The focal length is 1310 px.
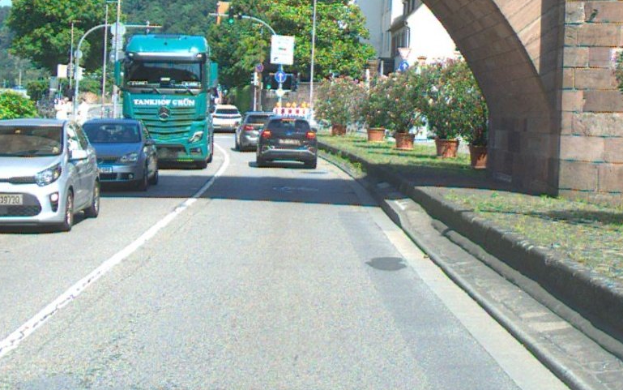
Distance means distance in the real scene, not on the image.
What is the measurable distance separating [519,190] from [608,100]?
2410mm

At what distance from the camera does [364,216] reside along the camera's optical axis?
21279 mm

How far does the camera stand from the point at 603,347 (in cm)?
880

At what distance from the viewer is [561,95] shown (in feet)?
66.4

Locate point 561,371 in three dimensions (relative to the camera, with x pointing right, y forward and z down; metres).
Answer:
(1.57, 8.30, 1.05)

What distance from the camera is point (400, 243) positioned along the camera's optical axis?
17.1 metres

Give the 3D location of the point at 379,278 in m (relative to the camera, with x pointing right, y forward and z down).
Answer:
(0.69, 13.31, 0.80)

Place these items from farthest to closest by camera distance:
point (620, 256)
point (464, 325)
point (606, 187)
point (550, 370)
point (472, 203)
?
point (606, 187), point (472, 203), point (620, 256), point (464, 325), point (550, 370)

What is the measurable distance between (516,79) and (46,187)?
30.1 ft

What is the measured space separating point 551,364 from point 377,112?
38798mm

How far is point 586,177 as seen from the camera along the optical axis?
65.3 feet

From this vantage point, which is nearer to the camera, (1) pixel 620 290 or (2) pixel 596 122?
(1) pixel 620 290

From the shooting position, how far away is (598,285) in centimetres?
966

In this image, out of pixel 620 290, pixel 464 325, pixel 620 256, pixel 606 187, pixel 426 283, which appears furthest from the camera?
pixel 606 187

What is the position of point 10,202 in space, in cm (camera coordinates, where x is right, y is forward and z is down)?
(-401, 1748, 9)

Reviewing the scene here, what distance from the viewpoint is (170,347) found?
8.98 metres

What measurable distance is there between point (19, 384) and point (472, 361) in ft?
9.67

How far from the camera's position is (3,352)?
28.0 feet

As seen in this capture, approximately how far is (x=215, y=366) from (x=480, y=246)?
702cm

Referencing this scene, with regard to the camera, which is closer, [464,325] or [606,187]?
[464,325]

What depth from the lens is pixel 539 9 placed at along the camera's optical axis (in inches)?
813

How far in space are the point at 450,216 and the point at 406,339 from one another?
28.7 ft

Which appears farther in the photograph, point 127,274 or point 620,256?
point 127,274
